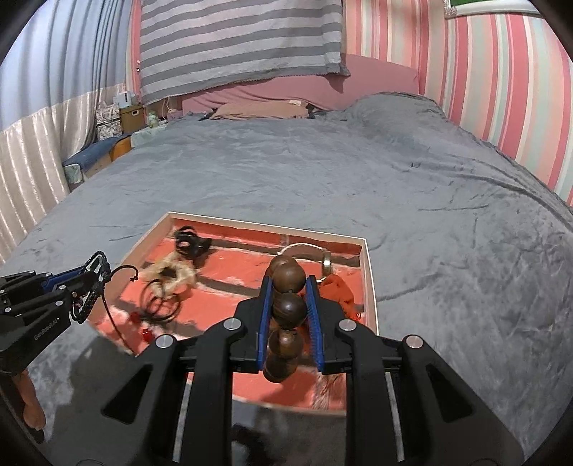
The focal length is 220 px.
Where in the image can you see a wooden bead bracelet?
(286, 287)

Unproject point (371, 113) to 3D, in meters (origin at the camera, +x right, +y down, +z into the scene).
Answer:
(0.519, -0.700, 1.152)

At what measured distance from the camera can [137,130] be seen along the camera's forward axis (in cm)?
159.5

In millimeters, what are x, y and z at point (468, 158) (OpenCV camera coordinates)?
(523, -201, 451)

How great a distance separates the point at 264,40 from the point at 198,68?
1.863 ft

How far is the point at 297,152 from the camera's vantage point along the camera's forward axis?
2.335ft

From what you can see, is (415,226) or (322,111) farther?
(322,111)

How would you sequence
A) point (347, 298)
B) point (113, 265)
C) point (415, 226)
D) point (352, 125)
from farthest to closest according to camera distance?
1. point (352, 125)
2. point (415, 226)
3. point (113, 265)
4. point (347, 298)

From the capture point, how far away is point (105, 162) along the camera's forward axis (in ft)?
4.421

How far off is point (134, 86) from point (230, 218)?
224.4cm

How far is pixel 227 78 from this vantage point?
138.9 centimetres

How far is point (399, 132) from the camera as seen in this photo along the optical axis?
0.772 meters

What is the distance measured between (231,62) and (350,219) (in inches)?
64.58

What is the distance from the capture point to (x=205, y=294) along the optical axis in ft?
0.858

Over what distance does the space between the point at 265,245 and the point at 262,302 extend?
25.4cm

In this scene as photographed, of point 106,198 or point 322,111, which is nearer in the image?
point 106,198

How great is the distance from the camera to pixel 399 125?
32.15 inches

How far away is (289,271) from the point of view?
0.119 meters
